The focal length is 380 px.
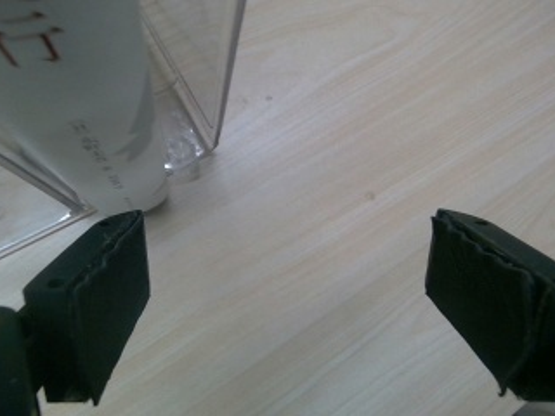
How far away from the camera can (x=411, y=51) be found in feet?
0.835

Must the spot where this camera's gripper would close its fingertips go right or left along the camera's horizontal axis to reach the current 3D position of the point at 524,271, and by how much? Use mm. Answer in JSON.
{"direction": "right", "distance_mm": 43}

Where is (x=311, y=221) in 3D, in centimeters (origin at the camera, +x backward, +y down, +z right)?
(-21.8, 0.7, 1.9)

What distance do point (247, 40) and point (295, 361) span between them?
0.190 m

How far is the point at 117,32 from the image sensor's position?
7.4 cm

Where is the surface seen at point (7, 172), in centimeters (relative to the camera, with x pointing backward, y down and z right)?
(-18.4, -1.9, -14.0)

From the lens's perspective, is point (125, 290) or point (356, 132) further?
point (356, 132)

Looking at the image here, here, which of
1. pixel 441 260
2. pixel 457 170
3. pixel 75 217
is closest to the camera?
pixel 441 260

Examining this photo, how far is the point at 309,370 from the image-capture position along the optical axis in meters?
0.203

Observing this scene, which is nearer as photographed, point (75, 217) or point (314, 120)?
point (75, 217)

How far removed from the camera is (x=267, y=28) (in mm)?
234

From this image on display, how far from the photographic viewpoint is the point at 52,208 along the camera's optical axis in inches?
7.34

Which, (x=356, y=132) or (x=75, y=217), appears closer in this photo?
(x=75, y=217)

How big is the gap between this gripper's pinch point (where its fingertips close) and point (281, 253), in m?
0.099

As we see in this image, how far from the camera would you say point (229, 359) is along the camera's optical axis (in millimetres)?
194

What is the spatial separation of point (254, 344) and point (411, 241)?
11.0 cm

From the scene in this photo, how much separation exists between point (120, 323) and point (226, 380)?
0.434 feet

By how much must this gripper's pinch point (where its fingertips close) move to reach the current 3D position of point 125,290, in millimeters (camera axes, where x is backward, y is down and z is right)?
(33, 12, -36)

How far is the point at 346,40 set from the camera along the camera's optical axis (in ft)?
0.804

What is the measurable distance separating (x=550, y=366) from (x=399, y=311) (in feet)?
0.508

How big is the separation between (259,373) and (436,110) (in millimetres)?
195

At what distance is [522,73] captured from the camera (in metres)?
0.272

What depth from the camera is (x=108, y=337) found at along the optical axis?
2.83 inches

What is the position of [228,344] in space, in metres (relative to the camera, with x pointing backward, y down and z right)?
(-0.195, 0.071, -0.026)

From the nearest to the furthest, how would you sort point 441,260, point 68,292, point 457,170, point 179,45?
point 68,292, point 441,260, point 179,45, point 457,170

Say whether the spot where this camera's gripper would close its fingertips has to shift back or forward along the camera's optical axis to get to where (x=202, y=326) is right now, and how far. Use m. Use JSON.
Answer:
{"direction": "forward", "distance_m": 0.081}
